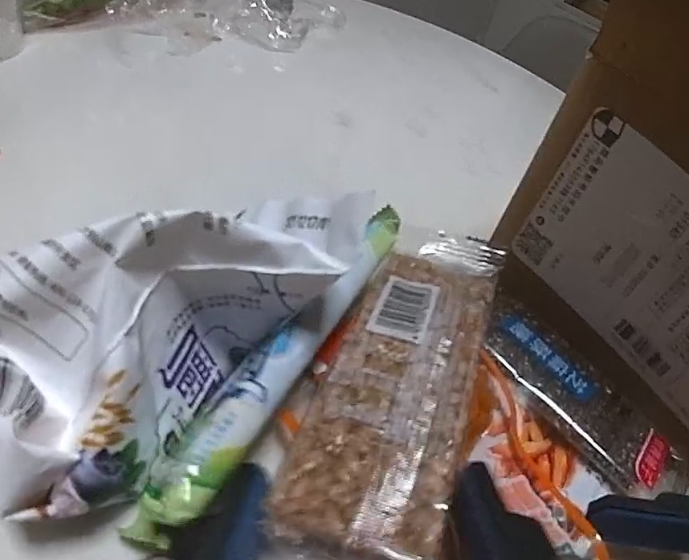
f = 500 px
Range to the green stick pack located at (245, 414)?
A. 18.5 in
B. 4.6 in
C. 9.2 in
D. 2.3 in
B.
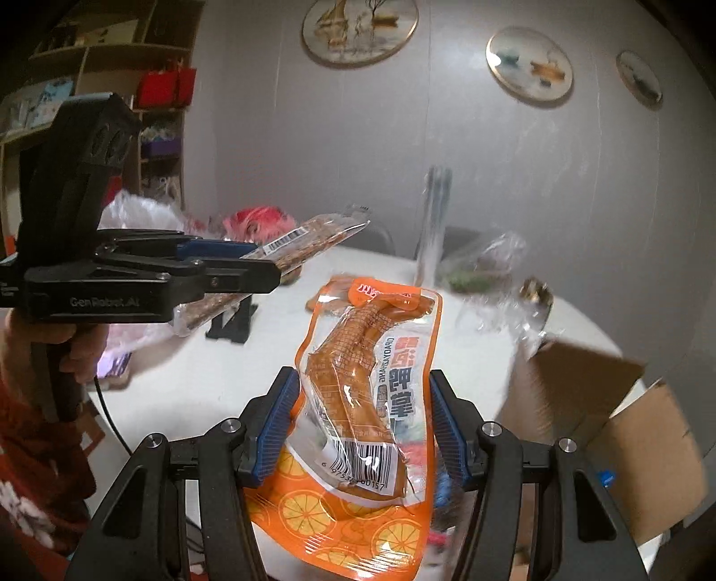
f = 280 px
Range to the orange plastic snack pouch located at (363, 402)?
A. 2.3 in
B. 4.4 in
B.
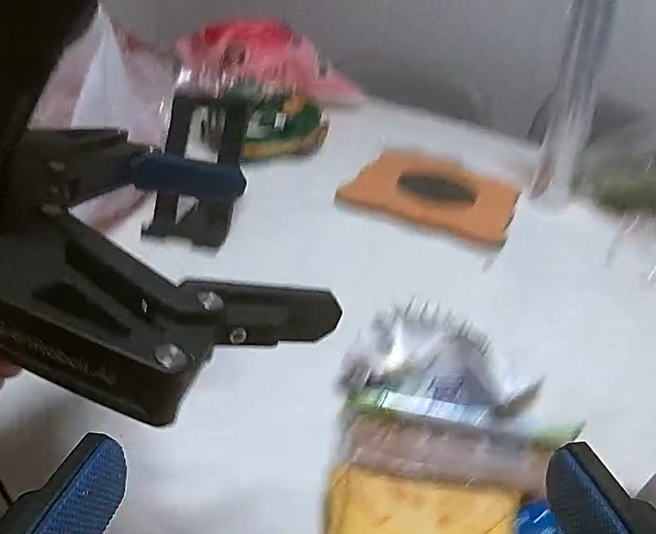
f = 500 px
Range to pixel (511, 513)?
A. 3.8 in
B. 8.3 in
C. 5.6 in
B.
